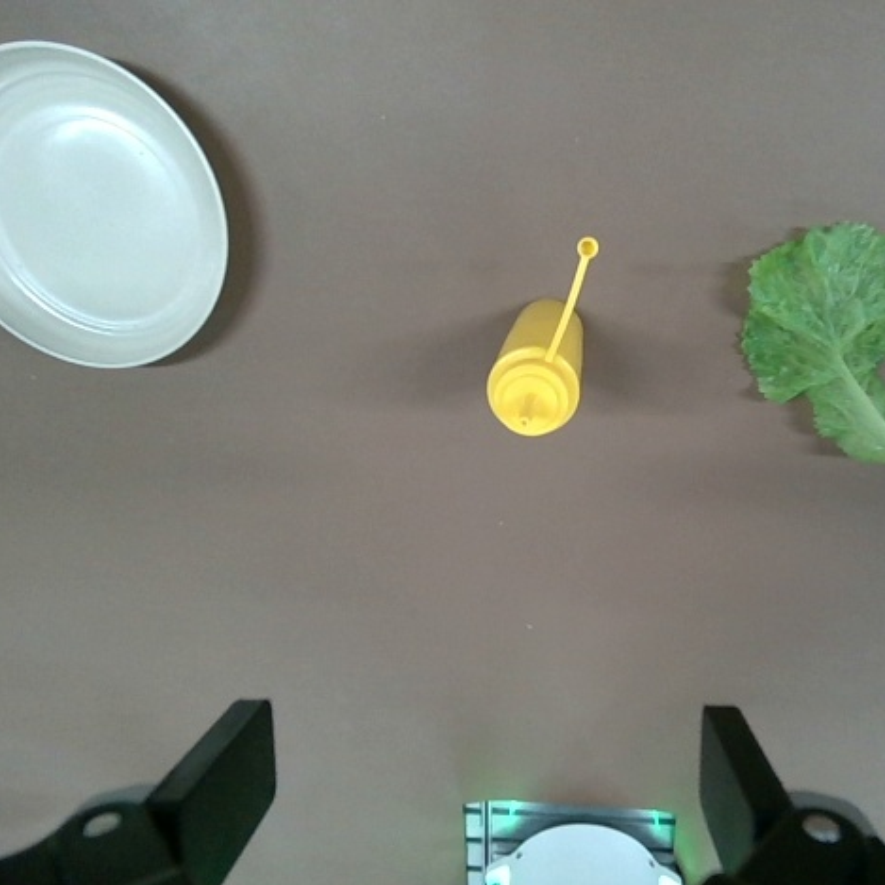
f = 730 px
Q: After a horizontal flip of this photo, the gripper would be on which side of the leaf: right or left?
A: Right
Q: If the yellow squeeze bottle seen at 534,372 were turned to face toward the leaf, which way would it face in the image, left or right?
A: Right
